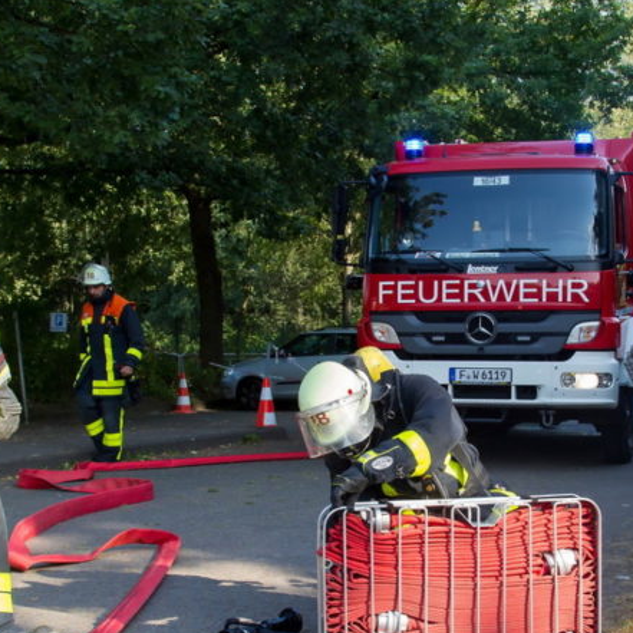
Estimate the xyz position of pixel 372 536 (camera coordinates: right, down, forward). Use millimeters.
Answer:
(213, 834, 4591)

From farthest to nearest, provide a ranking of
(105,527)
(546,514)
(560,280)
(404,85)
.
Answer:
1. (404,85)
2. (560,280)
3. (105,527)
4. (546,514)

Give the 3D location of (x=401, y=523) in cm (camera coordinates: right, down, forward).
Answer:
(33, 80, 465)

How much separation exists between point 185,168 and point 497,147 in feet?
19.8

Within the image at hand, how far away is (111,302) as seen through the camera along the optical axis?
11.2m

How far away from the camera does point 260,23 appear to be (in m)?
14.1

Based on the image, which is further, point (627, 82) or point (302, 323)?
point (302, 323)

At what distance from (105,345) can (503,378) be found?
3.58m

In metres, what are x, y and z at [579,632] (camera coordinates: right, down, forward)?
(1.05, 1.27, 4.83)

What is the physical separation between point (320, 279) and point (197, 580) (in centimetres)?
2688

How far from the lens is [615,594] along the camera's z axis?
5.96 m

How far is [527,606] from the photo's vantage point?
4724 millimetres

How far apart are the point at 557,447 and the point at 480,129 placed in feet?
30.8

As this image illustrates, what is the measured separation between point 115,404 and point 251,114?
577 centimetres

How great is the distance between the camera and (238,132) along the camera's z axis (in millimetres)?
16071

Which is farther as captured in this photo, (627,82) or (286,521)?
(627,82)

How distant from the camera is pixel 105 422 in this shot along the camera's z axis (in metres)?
11.1

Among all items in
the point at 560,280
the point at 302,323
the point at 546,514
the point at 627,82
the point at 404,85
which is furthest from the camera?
the point at 302,323

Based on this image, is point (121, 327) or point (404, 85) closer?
point (121, 327)

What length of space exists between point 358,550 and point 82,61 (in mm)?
8370

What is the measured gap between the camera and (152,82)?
11766 mm

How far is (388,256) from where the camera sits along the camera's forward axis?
10971mm

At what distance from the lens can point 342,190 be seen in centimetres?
1125
